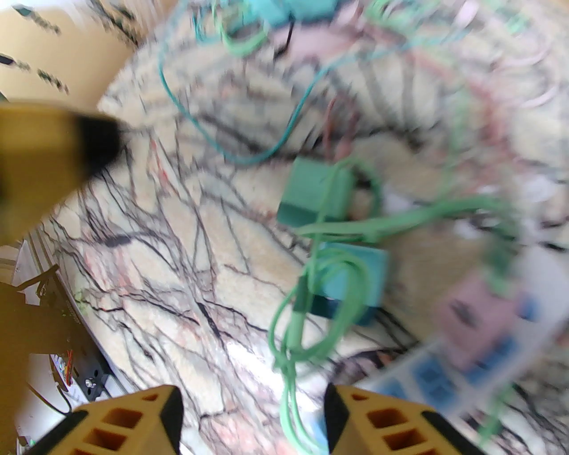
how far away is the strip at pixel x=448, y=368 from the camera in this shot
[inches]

Roughly 4.6in.

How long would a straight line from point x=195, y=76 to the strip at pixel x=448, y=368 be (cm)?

The distance is about 36.8cm.

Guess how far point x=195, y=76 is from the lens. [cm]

31.7cm.

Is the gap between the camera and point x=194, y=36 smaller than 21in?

yes

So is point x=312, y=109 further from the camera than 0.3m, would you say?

no

